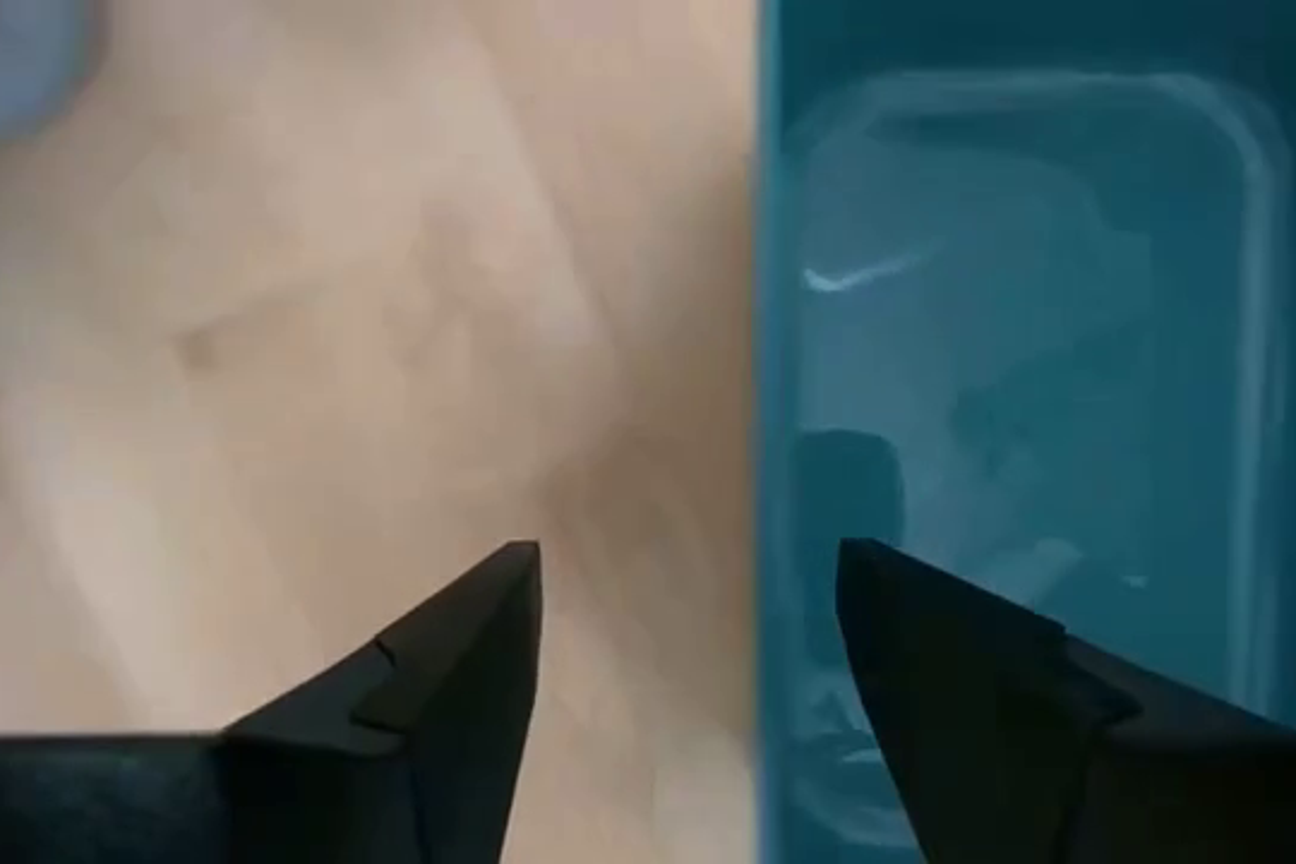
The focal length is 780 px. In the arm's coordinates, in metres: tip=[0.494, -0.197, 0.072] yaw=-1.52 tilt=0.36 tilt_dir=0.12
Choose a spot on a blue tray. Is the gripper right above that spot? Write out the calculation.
Blue tray: at (1023, 361)
Where the gripper would land: (667, 519)
Gap right in the image ≈ 0.079 m
Gap up in the image ≈ 0.036 m
Image right, in the arm's axes = (cos(yaw), sin(yaw)) = (cos(-1.52), sin(-1.52)) = (0.051, -0.999)
Image up, in the arm's axes = (-sin(yaw), cos(yaw)) = (0.999, 0.051)
Move = gap right × image right + gap up × image up = 0.079 × (0.051, -0.999) + 0.036 × (0.999, 0.051) = (0.040, -0.077) m
Goal = tip + move = (0.494, -0.197) + (0.040, -0.077) = (0.534, -0.274) m
Length of the move = √(0.040² + (-0.077)²) = 0.087 m
Lined up (within 0.02 m)? 0.087 ≥ 0.02, so no
